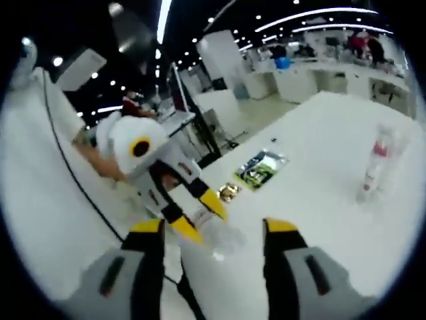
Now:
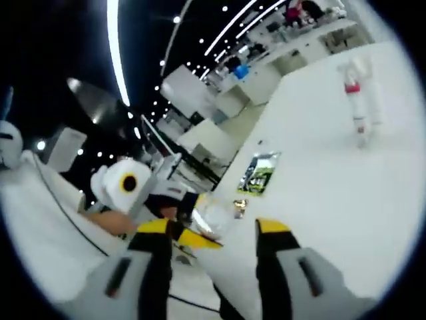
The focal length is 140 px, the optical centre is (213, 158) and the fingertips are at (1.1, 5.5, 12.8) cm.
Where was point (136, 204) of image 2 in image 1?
[139, 168]
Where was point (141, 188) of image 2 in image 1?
[150, 154]
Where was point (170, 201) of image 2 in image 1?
[175, 174]
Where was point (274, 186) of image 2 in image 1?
[271, 187]
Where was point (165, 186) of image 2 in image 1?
[176, 159]
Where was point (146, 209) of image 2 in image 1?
[146, 174]
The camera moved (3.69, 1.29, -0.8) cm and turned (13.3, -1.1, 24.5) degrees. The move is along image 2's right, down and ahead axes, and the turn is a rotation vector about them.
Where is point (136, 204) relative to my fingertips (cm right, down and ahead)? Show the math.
Match in image 1: (139, 168)
Lens distortion: too large to triangulate
Depth ≈ 17.2 cm
Right of the camera ≈ -11.1 cm
Down from the camera ≈ 6.7 cm
Offset = (right, down, depth) − fingertips = (-11.1, 6.7, 17.2) − (1.1, 5.5, 12.8) = (-12.2, 1.2, 4.4) cm
Between the fingers? no
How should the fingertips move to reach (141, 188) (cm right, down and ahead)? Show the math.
Match in image 1: (150, 154)
Lens distortion: too large to triangulate
Depth ≈ 17.7 cm
Right of the camera ≈ -10.3 cm
Down from the camera ≈ 4.3 cm
Offset = (right, down, depth) − fingertips = (-10.3, 4.3, 17.7) − (1.1, 5.5, 12.8) = (-11.4, -1.2, 4.9) cm
Between the fingers? no
